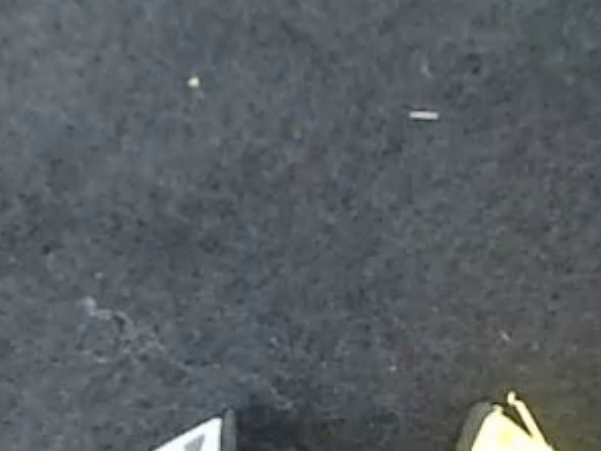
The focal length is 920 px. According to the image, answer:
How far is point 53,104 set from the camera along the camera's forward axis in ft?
0.352

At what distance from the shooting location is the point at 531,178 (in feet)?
0.358

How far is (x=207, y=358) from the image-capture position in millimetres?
113

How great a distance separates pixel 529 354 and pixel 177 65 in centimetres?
5.5

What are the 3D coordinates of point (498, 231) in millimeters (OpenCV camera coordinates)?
(24, 1, 110)

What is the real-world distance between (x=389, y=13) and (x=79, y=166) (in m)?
0.040

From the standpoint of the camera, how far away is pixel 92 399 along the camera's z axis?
11.4 cm

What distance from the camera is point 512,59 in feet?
0.350

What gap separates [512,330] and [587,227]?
15 millimetres

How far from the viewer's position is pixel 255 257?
111 mm

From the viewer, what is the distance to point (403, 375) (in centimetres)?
11.4

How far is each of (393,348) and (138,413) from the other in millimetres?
33

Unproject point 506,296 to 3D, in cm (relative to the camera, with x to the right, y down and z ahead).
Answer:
(2.5, 0.9, 11.2)

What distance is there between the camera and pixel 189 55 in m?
0.106

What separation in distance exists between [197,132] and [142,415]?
0.119 feet

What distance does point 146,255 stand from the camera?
11.1 centimetres

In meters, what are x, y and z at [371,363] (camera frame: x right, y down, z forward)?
(0.009, 0.017, 0.113)

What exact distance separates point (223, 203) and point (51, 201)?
20 millimetres
